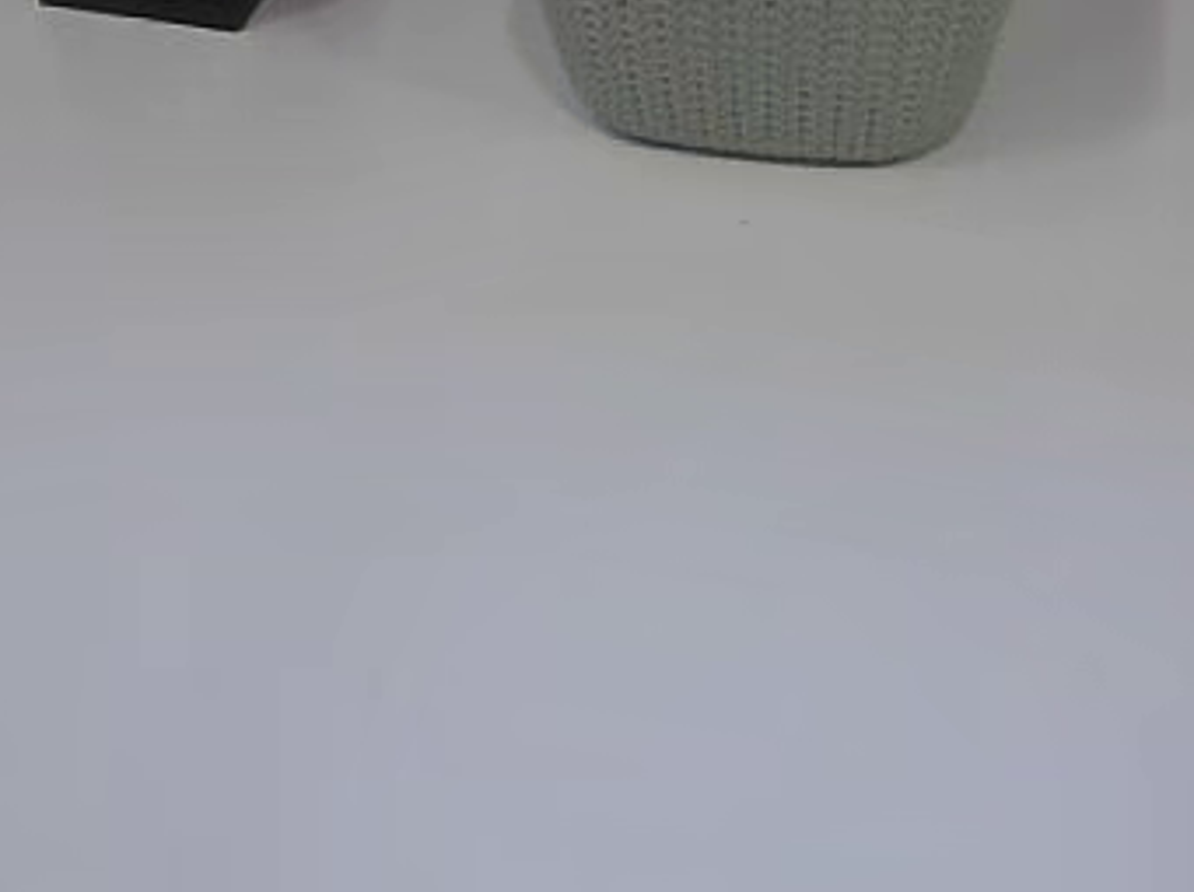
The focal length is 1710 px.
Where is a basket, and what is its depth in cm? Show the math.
Location: (824, 57)
Edges: (551, 24), (999, 24)
Span in pixels = 999 - 551 = 448 px
Physical span ≈ 13.2 cm
Depth = focal length * physical span / span in pixels = 1710 * 13.2 / 448 = 50.4 cm
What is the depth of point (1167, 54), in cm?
57.0
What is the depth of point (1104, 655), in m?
0.414
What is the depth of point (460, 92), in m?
0.551
